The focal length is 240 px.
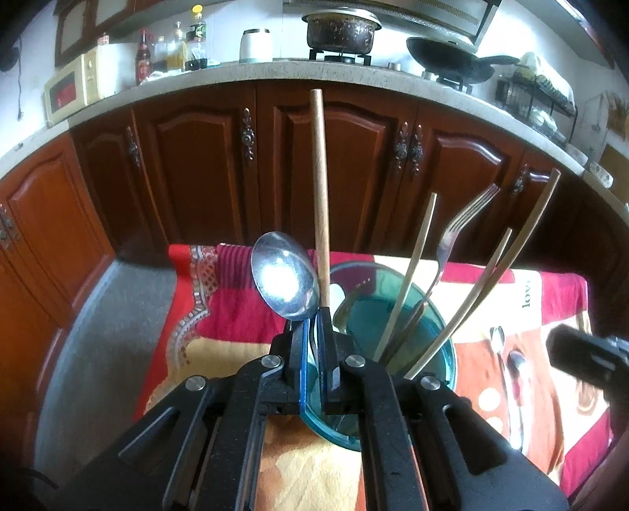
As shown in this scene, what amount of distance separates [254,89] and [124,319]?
969 mm

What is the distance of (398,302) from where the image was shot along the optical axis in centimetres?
16.9

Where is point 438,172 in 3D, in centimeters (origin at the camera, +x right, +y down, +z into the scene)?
(35.9, -23.9, 58.4)

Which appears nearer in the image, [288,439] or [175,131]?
[288,439]

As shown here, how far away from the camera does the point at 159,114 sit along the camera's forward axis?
0.499m

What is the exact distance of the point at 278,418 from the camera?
8.01 inches

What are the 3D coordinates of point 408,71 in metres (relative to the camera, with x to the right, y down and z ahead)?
(0.439, -0.833, 0.784)

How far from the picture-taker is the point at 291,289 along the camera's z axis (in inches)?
4.45

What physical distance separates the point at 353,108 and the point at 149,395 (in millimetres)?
663

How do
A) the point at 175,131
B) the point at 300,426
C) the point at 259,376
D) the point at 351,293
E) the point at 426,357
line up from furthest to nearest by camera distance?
the point at 175,131 → the point at 300,426 → the point at 351,293 → the point at 426,357 → the point at 259,376

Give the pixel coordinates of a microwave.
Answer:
[75,87]

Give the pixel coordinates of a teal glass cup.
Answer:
(372, 321)

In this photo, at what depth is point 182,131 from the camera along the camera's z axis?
54.4 cm

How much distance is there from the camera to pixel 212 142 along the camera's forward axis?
57.3cm

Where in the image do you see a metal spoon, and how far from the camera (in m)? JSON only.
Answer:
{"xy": [285, 285], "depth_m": 0.112}

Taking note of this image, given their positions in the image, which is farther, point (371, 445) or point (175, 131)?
point (175, 131)

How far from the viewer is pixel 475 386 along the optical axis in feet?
0.725

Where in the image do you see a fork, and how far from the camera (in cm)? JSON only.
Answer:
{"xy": [455, 230], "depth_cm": 12.9}

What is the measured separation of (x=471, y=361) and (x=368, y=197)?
0.526 meters

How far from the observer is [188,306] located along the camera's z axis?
0.972 feet

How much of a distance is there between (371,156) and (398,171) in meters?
0.085
